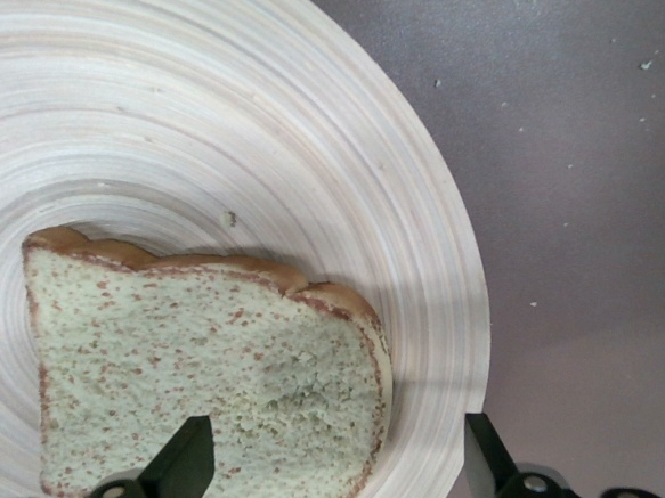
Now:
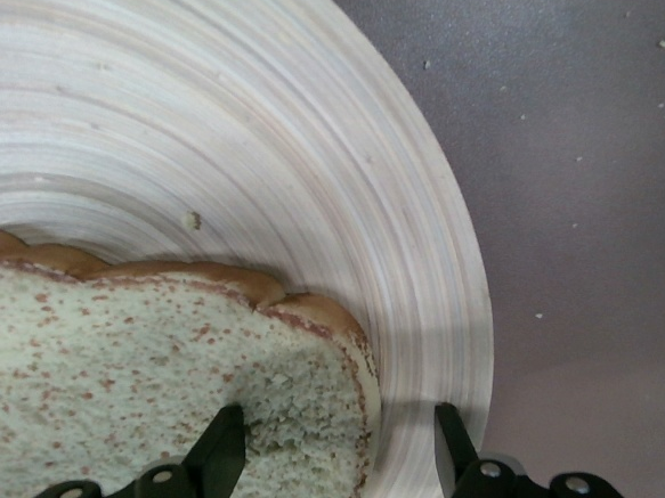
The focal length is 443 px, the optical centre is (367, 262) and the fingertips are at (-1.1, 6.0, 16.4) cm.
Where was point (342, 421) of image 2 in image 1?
[360, 393]
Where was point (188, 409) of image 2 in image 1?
[223, 385]
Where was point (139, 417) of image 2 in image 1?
[181, 391]
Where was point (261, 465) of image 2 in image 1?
[288, 435]
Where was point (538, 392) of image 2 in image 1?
[532, 371]
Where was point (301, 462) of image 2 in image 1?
[324, 431]
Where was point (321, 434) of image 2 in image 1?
[341, 406]
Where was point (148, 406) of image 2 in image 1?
[189, 381]
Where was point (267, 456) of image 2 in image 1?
[293, 427]
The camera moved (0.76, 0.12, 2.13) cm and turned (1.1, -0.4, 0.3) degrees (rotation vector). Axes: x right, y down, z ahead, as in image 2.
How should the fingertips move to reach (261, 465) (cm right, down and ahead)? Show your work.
Match in image 1: (288, 435)
Lens distortion: small
Without the rotation = (288, 435) rotated by (-1.1, 0.4, -0.3) degrees = (292, 445)
Shift in x = 292 - 261 = 31 px
Pixels from centre = 292 - 367 = -75 px
Depth = (focal length * move right - pixels from centre * move ahead) / shift = (443 * 0.76 - (-75) * 2.13) / 31 = (336.68 - (-159.75)) / 31 = 496.43 / 31 = 16.0 cm
Right of the camera = (x - centre x) * depth / focal length = (261 - 367) * 16.0 / 443 = -3.8 cm
Down from the camera = (y - centre y) * depth / focal length = (465 - 262) * 16.0 / 443 = 7.3 cm
Offset = (right, down, depth) - fingertips = (-3.8, 7.3, 16.0) - (-1.1, 6.0, 16.4) = (-2.7, 1.3, -0.4) cm
Between the fingers? maybe
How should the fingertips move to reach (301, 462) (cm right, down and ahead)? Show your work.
Match in image 1: (324, 431)
Lens distortion: small
Without the rotation = (324, 431) rotated by (-1.1, 0.4, -0.3) degrees = (328, 441)
Shift in x = 328 - 301 = 27 px
Pixels from centre = 328 - 367 = -39 px
Depth = (focal length * move right - pixels from centre * move ahead) / shift = (443 * 0.76 - (-39) * 2.13) / 27 = (336.68 - (-83.07)) / 27 = 419.75 / 27 = 15.5 cm
Right of the camera = (x - centre x) * depth / focal length = (301 - 367) * 15.5 / 443 = -2.3 cm
Down from the camera = (y - centre y) * depth / focal length = (462 - 262) * 15.5 / 443 = 7.0 cm
Offset = (right, down, depth) - fingertips = (-2.3, 7.0, 15.5) - (-1.1, 6.0, 16.4) = (-1.2, 1.0, -0.9) cm
Between the fingers? yes
